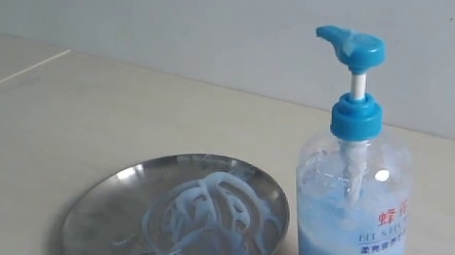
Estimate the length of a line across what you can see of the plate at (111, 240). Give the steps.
True size: about 26.2 cm
Edges: (58, 254), (288, 208)
Size in the image = sqrt((288 - 58)^2 + (254 - 208)^2) = 235 px
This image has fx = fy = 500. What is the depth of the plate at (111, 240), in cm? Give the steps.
Distance = focal length * true size / size in the image = 500 * 26.2 / 235 = 55.7 cm
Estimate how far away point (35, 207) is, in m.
0.648
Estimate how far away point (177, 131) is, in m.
0.782
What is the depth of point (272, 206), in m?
0.611
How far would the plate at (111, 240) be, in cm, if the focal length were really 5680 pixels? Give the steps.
Distance = focal length * true size / size in the image = 5680 * 26.2 / 235 = 633.3 cm
